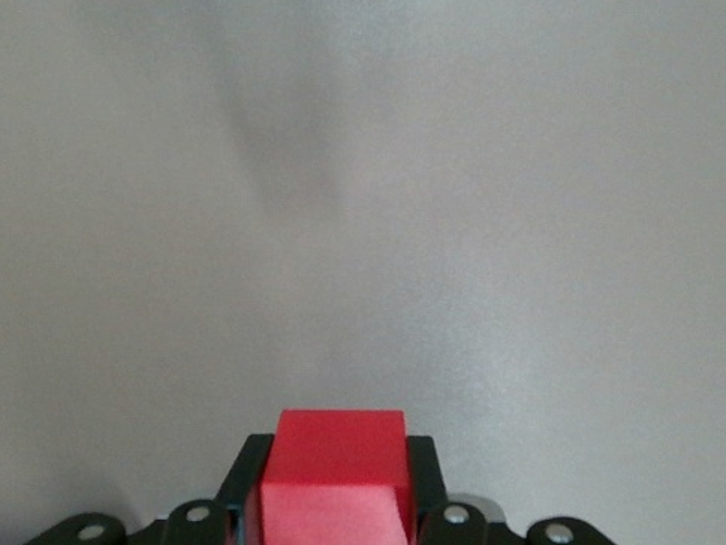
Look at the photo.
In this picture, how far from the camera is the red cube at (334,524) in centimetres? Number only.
13.4
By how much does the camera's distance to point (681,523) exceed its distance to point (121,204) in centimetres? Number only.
4.3
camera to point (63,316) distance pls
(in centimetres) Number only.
29.5
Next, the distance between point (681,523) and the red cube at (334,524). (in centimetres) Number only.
27.6
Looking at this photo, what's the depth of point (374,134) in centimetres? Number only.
26.7
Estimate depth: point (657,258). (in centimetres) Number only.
28.1
